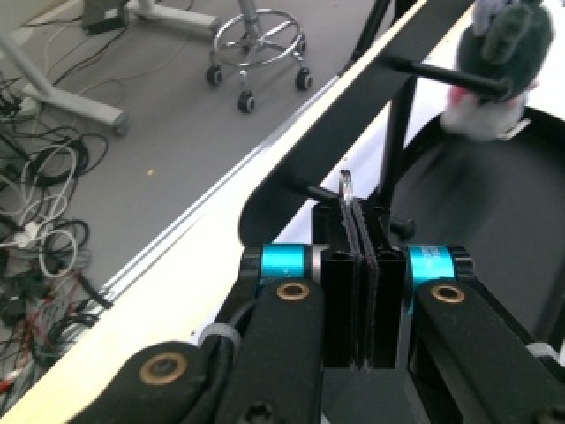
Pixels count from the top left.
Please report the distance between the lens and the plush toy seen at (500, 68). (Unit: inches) 8.8 in
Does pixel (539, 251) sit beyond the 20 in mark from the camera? No
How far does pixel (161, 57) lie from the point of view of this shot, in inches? 64.9 in
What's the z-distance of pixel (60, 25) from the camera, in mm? 1937 mm
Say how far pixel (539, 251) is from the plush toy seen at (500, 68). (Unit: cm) 14.4 cm
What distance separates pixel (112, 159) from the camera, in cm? 138.3 cm
